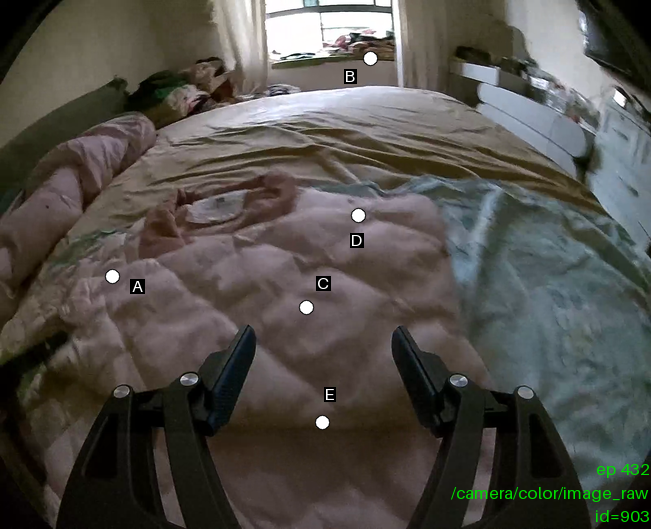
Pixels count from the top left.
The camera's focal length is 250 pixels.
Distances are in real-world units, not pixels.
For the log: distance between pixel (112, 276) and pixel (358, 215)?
28.7 cm
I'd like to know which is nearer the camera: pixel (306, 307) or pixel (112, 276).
pixel (306, 307)
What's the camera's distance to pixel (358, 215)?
22.2 cm
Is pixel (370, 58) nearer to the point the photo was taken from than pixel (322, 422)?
no
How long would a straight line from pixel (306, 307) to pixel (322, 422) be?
8.0 cm
